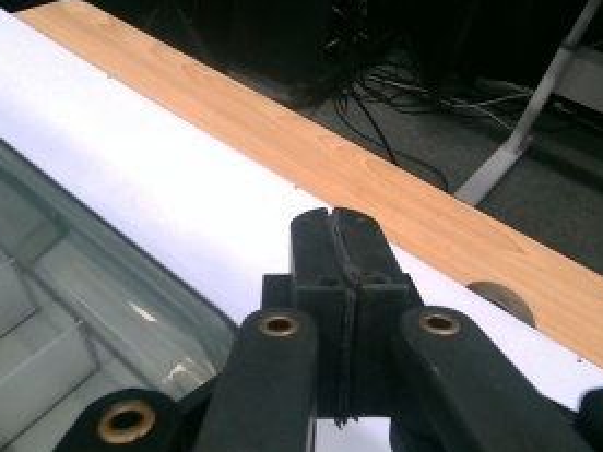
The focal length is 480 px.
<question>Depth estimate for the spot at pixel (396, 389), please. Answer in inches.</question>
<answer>~2.9 inches</answer>
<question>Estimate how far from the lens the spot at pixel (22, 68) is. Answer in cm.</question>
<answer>~38.8 centimetres</answer>
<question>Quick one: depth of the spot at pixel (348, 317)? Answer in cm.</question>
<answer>~7.9 centimetres</answer>
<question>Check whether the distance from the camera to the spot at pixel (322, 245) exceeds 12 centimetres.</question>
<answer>No</answer>
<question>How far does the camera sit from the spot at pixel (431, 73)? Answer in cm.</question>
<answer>~153.4 centimetres</answer>
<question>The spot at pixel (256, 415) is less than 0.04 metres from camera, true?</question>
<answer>No</answer>
